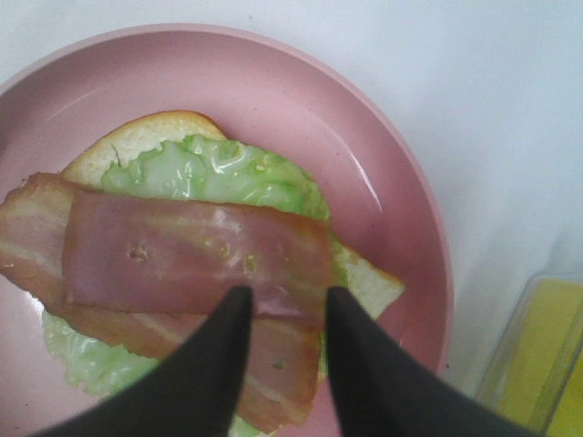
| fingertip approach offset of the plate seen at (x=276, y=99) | 10.6 cm |
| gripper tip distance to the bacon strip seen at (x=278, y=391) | 6.7 cm |
